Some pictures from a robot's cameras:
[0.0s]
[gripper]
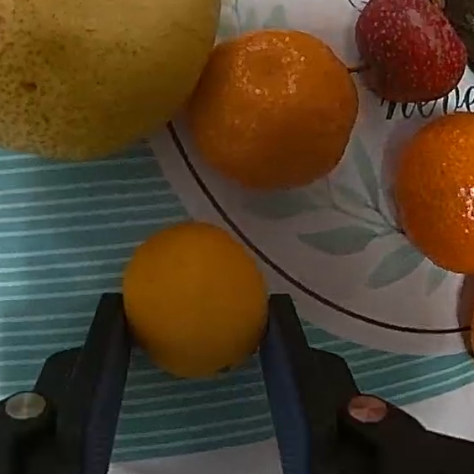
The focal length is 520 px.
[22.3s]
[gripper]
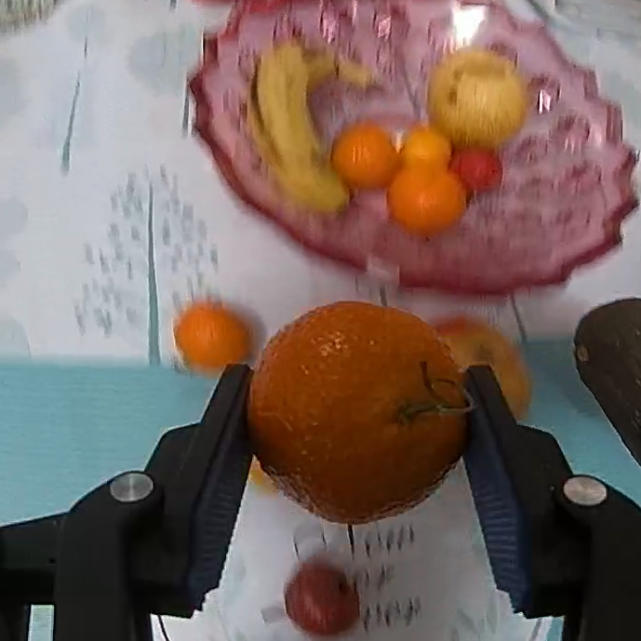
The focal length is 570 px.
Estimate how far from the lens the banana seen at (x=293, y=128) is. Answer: 306 mm.
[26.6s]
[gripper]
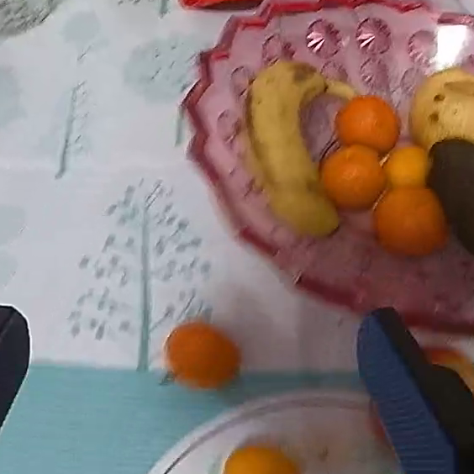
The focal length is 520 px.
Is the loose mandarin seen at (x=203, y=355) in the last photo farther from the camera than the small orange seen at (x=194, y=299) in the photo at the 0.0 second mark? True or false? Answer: True.
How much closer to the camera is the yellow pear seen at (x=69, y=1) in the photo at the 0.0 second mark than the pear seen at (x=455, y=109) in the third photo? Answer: 203 mm.
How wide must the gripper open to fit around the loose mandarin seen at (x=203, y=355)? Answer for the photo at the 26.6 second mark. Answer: 38 mm.
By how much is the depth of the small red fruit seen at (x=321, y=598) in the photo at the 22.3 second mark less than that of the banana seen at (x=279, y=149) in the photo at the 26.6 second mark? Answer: 83 mm.
